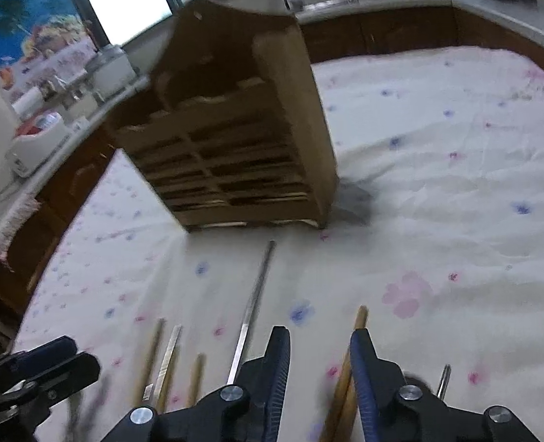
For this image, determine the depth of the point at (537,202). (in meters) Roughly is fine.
0.16 meters
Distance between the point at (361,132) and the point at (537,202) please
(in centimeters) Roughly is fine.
19 centimeters
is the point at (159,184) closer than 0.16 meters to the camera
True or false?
false
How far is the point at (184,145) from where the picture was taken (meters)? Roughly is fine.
0.20 meters
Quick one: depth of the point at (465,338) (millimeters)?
126 millimeters
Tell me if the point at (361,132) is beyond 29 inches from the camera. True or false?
false
